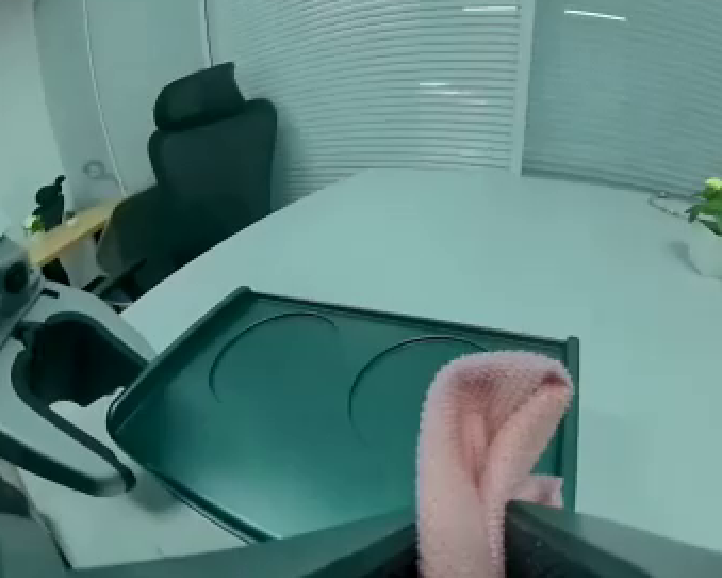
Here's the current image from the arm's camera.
- Which is nearest the camera out of the surface at (701, 342) and the surface at (320, 193)? Reply in plain English.
- In the depth comparison of the surface at (701, 342) and the surface at (320, 193), the closer one is the surface at (701, 342).
- Please report the distance between the lens and the surface at (226, 276). Reply in plain English.
- The camera depth at the surface at (226, 276) is 47.3cm.
- how far away is the surface at (552, 404) from the camera in this shot
Reply in plain English.
- Relative to the camera, the surface at (552, 404) sits at a depth of 8.2cm.
- Depth to the surface at (439, 175), please. Reply in plain English.
- The camera depth at the surface at (439, 175) is 79.2cm.
- Depth of the surface at (495, 384) from the viewer? Reply in plain English.
- From the viewpoint of this photo, the surface at (495, 384) is 8.8cm away.
